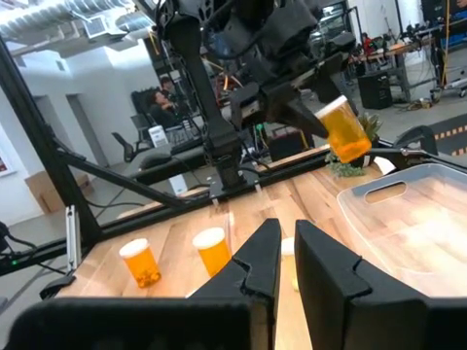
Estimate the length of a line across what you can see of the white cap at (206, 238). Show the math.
Actual size ≈ 4.5 cm
Opposite edges: (193, 245), (223, 230)
Apparent size = √((223 − 193)² + (245 − 230)²) = 34 px
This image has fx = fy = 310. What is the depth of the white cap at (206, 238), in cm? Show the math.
Depth = focal length × actual size / apparent size = 310 × 4.5 / 34 = 41.0 cm
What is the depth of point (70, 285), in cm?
58.8
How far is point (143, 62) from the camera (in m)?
4.898
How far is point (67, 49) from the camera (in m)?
4.689
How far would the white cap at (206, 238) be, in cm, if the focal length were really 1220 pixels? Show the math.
Depth = focal length × actual size / apparent size = 1220 × 4.5 / 34 = 161.5 cm
